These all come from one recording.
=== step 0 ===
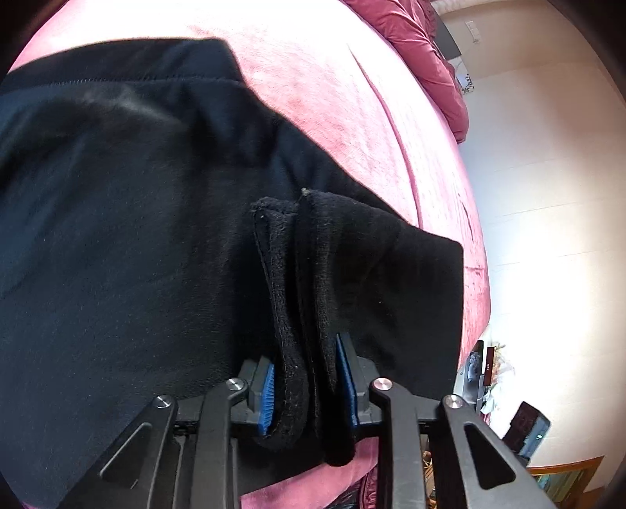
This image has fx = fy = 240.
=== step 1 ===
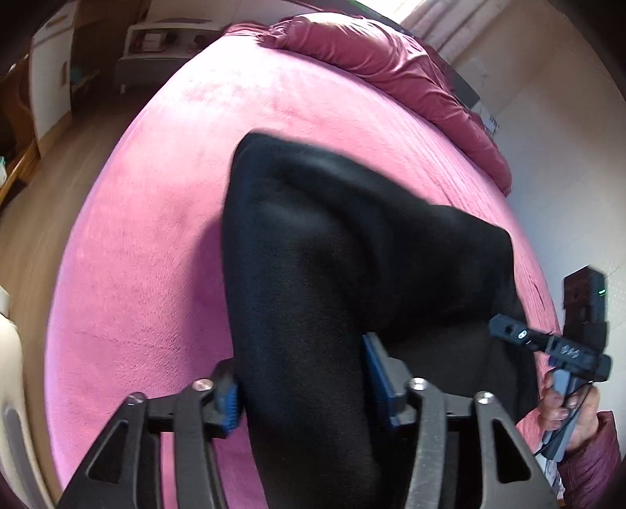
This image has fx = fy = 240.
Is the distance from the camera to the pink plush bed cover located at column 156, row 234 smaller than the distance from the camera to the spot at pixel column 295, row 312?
No
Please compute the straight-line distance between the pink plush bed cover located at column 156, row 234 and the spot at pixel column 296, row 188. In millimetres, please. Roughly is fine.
About 107 mm
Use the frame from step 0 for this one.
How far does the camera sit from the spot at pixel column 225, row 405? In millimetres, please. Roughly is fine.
About 68 mm
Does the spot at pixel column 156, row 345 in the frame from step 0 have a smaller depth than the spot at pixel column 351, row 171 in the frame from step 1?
Yes
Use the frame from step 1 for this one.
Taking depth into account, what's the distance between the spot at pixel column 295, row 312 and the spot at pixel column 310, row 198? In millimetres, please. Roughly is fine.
About 55 mm
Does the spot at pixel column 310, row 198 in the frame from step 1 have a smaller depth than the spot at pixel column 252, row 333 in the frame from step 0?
Yes
